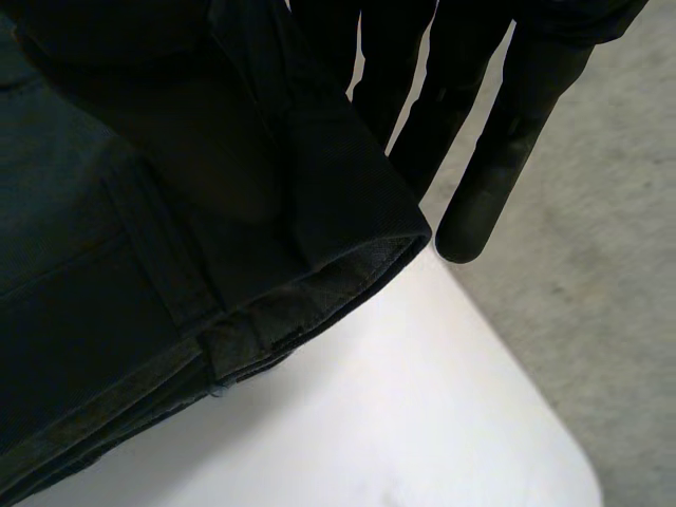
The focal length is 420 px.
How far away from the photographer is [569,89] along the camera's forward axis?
0.514m

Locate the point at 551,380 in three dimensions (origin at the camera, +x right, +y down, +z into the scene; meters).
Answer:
(0.308, 0.185, 0.584)

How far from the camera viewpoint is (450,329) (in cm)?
53.8

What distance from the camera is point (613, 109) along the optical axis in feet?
1.628

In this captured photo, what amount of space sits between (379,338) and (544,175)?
0.320 m

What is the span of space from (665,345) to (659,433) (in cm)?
11.8

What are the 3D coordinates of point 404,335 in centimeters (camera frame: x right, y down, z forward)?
(7.7, 9.5, 46.2)

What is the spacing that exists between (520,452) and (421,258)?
26.6 cm

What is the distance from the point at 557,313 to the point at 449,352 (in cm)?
17.9

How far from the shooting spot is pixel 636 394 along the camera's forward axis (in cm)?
53.4

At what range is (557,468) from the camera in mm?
500

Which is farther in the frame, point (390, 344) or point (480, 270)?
point (480, 270)

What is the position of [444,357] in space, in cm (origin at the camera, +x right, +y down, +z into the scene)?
(13.0, 12.7, 49.2)

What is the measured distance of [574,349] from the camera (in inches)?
22.14

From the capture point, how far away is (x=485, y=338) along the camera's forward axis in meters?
0.584

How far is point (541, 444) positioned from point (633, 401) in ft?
0.472

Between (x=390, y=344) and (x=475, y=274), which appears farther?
(x=475, y=274)

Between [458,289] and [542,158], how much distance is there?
0.212 meters

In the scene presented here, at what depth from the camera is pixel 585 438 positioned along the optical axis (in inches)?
22.55

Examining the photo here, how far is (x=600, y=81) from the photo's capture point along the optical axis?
1.633ft
